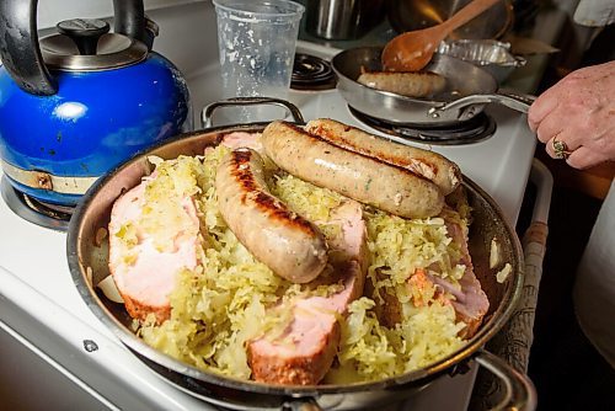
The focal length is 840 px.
distance from camera to the browned sausage @ (351, 172)?
(A) 18.7 centimeters
(B) 35.7 centimeters
(C) 68.2 centimeters
(D) 9.8 centimeters
(C)

How big is the depth gap between the point at (70, 80) and the pink pork slice @ (316, 314)?
(A) 10.5 centimeters
(B) 6.2 centimeters
(A)

Camera distance of the small frying pan @ (415, 108)?
(A) 43.2 centimeters
(B) 64.0 centimeters
(C) 94.8 centimeters
(D) 140.5 centimeters
(C)

distance camera the stove burner @ (434, 132)
(A) 201.5 centimeters
(B) 99.8 centimeters
(B)

39 centimeters: is the point at (597, 101) farther than that from the camera?
(A) Yes
(B) No
(A)

Depth of the point at (604, 246) from the viewer?
(A) 179.0 centimeters
(B) 98.7 centimeters
(C) 30.0 centimeters
(D) 54.4 centimeters
(B)

